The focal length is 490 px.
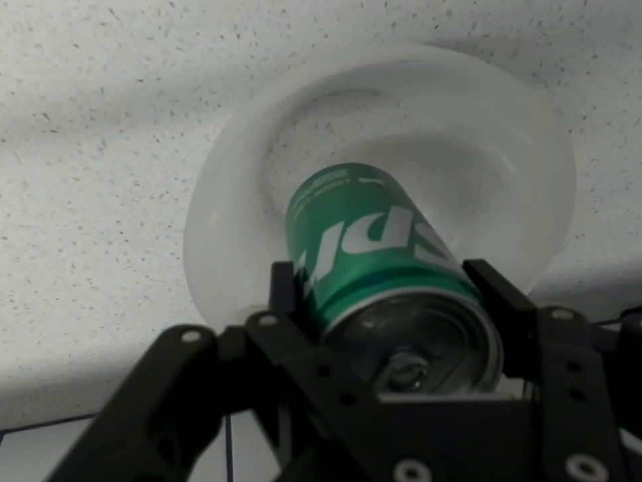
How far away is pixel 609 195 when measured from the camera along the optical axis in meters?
0.378

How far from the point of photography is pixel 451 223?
1.176 feet

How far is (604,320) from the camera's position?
19.00 inches

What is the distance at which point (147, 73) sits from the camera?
0.850 ft

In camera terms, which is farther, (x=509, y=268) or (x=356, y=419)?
(x=509, y=268)

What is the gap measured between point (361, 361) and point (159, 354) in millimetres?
58

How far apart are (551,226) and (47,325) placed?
34.6 centimetres

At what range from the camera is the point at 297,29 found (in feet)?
0.854

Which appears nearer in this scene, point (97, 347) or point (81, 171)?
point (81, 171)

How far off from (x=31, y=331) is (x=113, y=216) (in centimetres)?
12.7

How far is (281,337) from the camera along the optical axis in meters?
0.113

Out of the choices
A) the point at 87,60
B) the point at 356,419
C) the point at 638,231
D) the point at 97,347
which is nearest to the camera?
the point at 356,419

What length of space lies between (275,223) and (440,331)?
0.673 feet

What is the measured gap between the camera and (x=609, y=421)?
8.1 cm

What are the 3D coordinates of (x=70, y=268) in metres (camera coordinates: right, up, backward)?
(-0.173, -0.019, -0.327)

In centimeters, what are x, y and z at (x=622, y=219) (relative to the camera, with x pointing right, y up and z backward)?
(23.4, 1.7, -39.6)

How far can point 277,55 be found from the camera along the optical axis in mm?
266

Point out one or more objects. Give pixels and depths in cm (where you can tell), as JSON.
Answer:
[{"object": "bowl", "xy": [223, 221]}, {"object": "can", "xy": [370, 235], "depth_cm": 15.3}]
